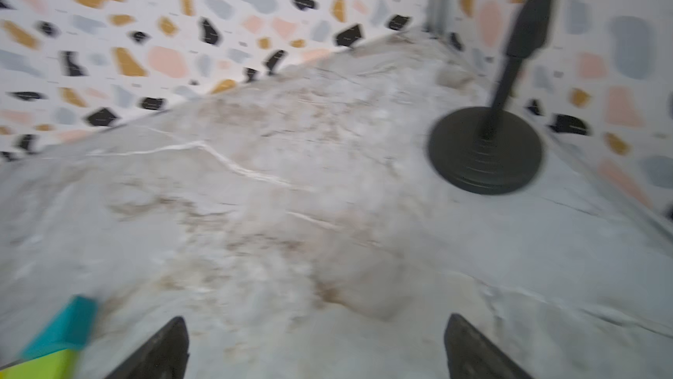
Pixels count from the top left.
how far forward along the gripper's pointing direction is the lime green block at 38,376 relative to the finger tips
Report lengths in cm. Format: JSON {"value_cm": 6.9}
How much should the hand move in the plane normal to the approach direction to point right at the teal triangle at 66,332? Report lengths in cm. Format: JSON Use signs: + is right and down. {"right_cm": -23.0, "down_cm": 13.6}
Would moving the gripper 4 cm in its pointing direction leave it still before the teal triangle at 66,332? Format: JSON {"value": true}
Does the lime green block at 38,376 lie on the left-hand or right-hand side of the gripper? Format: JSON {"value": "left"}
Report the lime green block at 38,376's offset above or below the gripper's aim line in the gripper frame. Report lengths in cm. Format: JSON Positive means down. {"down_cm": 16.0}
